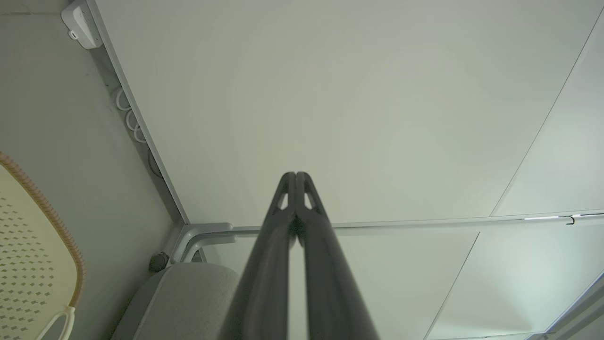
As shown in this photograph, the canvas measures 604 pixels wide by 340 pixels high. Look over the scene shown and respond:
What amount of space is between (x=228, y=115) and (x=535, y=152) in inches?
38.00

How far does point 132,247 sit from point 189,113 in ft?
1.461

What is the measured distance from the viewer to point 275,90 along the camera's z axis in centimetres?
61.1

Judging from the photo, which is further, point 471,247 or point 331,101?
point 471,247

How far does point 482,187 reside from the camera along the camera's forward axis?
0.802 m

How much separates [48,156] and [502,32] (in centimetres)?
105.5

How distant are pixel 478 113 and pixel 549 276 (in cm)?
112.4

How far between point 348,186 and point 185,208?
59.4 cm

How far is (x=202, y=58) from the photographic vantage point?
22.26 inches

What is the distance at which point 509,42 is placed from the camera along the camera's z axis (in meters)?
0.546

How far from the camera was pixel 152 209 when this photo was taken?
0.797m

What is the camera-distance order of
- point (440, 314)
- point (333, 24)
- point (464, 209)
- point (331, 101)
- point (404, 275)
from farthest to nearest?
point (440, 314) → point (404, 275) → point (464, 209) → point (331, 101) → point (333, 24)

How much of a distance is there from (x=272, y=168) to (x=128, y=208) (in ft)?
1.464

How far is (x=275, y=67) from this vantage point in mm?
580

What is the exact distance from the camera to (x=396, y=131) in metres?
0.681

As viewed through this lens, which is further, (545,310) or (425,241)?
(545,310)

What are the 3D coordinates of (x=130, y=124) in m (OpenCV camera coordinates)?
(-0.520, -0.115, 0.707)

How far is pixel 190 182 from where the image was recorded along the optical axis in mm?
782

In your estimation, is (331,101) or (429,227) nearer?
(331,101)

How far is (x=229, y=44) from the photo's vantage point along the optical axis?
1.802 ft

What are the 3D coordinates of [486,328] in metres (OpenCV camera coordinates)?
(1.196, 1.069, 1.407)

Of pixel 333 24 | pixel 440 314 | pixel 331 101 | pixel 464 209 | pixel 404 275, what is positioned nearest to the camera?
pixel 333 24

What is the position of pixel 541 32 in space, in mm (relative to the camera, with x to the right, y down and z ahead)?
(593, -316, 531)
